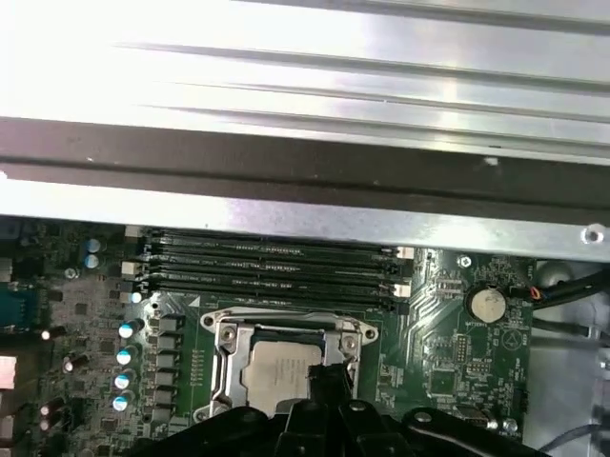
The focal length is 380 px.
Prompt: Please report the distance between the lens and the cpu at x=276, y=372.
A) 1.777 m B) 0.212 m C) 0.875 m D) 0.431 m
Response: B)

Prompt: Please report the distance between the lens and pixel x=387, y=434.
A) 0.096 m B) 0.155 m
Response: A)

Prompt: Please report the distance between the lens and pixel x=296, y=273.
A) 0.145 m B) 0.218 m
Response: B)

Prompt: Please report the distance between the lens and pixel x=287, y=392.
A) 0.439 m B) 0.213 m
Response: B)

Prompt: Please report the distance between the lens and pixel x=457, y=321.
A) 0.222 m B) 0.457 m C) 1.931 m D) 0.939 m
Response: A)

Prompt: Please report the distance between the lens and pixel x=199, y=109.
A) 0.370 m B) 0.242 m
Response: B)

